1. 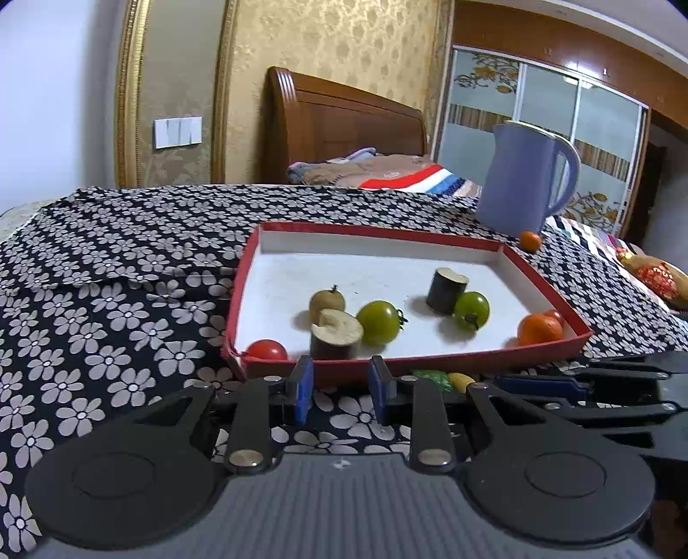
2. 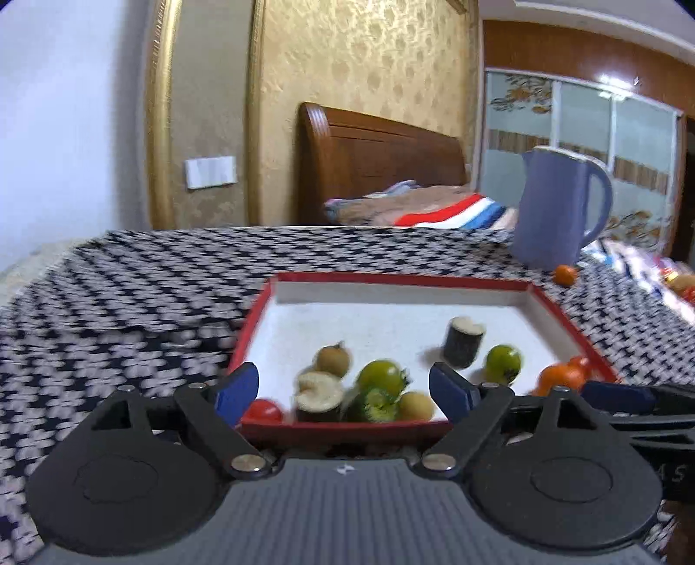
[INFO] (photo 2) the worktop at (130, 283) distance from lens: 395 millimetres
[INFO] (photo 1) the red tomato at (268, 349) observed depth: 197 millimetres
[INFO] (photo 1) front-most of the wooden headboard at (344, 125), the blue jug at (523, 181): the blue jug
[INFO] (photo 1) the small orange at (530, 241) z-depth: 510 millimetres
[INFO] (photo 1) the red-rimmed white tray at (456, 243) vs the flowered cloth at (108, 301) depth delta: 143 millimetres
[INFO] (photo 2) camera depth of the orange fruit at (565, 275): 461 millimetres
